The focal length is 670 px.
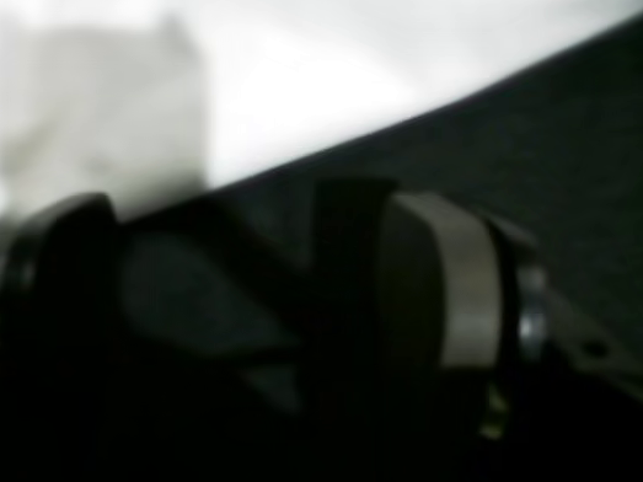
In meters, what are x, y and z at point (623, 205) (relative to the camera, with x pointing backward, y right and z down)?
(-0.126, 0.054, -0.006)

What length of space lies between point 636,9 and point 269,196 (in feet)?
0.24

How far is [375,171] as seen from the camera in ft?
0.40

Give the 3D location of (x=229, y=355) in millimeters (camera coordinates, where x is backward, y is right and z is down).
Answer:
(-119, -17, 21)

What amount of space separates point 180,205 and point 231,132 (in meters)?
0.02

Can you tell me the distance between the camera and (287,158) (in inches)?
4.58

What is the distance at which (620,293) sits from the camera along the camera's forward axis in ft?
0.41

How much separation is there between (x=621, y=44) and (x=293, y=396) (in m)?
0.09

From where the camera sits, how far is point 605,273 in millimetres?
125

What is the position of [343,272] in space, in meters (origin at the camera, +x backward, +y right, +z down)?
(-0.120, 0.004, 0.006)

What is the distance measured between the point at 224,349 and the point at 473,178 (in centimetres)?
5.5

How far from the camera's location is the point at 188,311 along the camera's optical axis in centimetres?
11.9

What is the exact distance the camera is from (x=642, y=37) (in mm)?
127

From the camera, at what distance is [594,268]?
0.411 feet

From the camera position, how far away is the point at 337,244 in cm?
12.0

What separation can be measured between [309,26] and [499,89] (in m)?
0.04

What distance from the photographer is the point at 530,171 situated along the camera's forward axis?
0.13m
